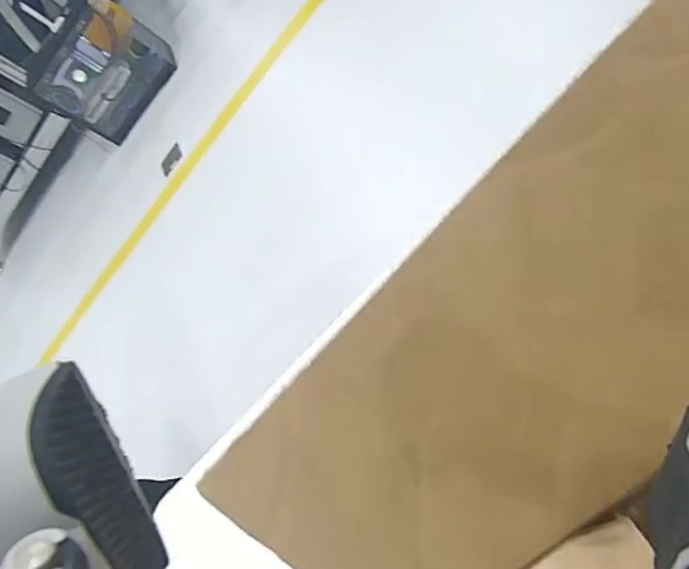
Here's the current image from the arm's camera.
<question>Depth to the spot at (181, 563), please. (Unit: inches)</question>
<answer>Around 21 in</answer>
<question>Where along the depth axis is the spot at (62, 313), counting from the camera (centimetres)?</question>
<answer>Around 259 cm</answer>
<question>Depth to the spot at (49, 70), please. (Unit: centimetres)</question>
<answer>Around 257 cm</answer>
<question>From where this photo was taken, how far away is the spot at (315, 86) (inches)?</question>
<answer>Around 76 in</answer>
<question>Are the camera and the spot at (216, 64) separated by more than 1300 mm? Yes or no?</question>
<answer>Yes</answer>
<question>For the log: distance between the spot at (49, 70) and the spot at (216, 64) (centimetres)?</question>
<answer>Around 71 cm</answer>
